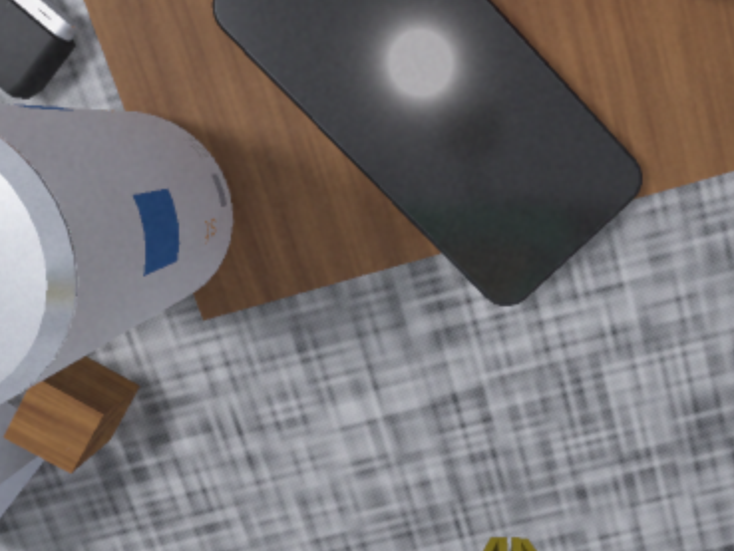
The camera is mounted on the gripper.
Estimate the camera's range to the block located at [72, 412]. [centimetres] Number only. 26.4
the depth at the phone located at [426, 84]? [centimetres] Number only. 23.5
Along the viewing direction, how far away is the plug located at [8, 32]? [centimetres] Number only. 25.2
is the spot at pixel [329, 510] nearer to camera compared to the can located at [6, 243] nope
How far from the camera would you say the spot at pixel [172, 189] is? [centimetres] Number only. 21.4
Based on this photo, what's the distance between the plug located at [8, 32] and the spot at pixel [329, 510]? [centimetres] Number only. 21.7
